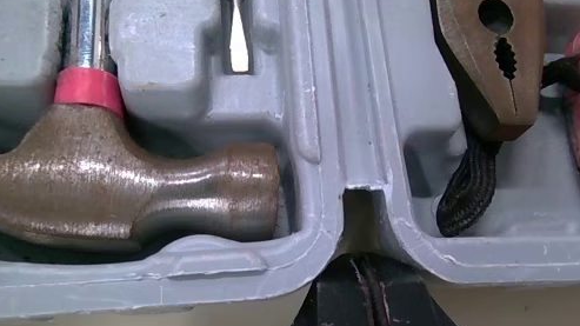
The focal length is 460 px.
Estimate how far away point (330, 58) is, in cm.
9.2
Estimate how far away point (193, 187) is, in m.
0.08
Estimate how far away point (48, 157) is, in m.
0.08
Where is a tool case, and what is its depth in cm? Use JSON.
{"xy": [350, 90], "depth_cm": 9.1}
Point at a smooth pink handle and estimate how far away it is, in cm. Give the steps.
Location: (88, 86)
Opposite edges: (58, 82), (120, 95)
Size in the image = sqrt((120 - 58)^2 + (95 - 82)^2) = 63 px
Actual size ≈ 1.2 cm
Distance from the camera = focal length * actual size / size in the image = 460 * 1.2 / 63 = 8.8 cm
